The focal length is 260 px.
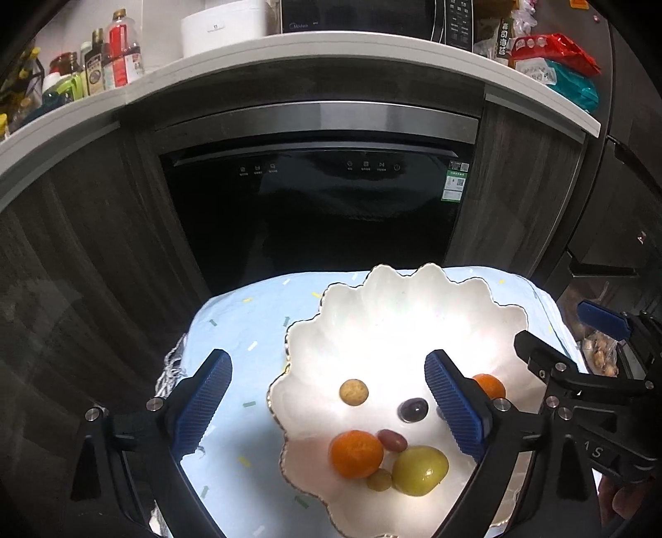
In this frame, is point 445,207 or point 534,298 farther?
point 445,207

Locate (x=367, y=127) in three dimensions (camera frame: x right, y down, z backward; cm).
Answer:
(6.3, -24.7, -35.1)

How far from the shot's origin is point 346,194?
1.457 ft

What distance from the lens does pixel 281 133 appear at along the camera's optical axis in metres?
0.359

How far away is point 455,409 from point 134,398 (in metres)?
0.524

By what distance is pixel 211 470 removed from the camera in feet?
0.585

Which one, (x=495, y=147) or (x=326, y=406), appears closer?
(x=326, y=406)

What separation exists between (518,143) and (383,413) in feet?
1.684

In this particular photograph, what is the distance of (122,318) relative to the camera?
343 mm

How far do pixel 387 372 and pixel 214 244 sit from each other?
0.456 m

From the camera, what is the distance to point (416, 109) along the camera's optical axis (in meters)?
0.318

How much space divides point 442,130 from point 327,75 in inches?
8.14

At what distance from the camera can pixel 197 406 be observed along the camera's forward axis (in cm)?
7.3

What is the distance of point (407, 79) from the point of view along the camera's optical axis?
285 millimetres

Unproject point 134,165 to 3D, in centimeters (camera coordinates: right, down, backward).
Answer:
(-37.0, -22.2, -34.1)

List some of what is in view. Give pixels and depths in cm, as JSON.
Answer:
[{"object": "yellow fruit", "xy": [420, 471], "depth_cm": 14.6}, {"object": "white scalloped plate", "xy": [414, 327], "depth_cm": 28.2}, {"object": "light blue cloth", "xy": [248, 331], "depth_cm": 29.8}, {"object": "brown longan", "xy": [354, 392], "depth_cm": 22.1}, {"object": "dark grape", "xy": [413, 410], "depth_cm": 20.5}, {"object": "black built-in dishwasher", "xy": [315, 215], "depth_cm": 47.8}]

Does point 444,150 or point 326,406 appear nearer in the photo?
point 326,406

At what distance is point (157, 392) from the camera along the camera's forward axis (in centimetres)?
23.6
